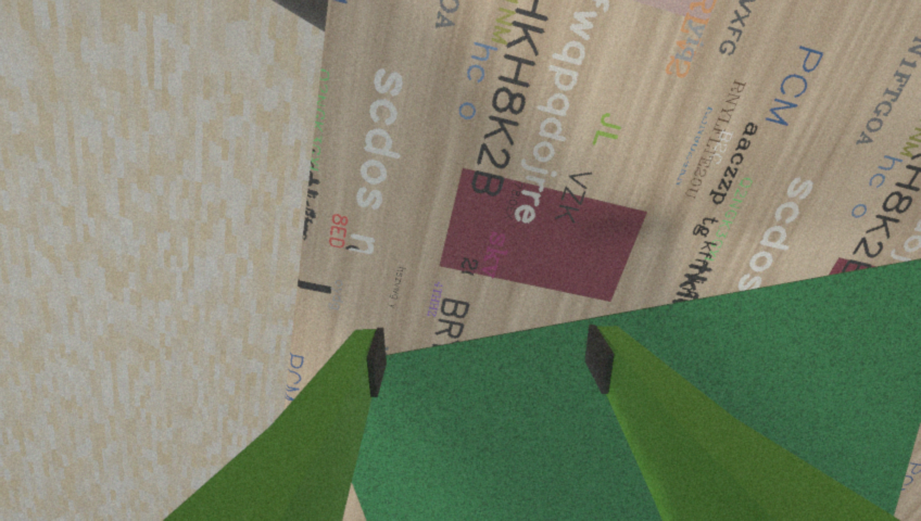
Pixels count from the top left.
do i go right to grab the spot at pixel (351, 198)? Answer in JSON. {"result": false}
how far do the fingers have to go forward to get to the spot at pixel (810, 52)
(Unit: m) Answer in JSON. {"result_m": 0.084}
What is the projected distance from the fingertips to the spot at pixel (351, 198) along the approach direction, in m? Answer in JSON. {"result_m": 0.080}
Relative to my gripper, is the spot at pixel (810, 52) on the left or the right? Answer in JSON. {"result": "right"}
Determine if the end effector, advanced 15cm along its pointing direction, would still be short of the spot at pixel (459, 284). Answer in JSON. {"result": false}
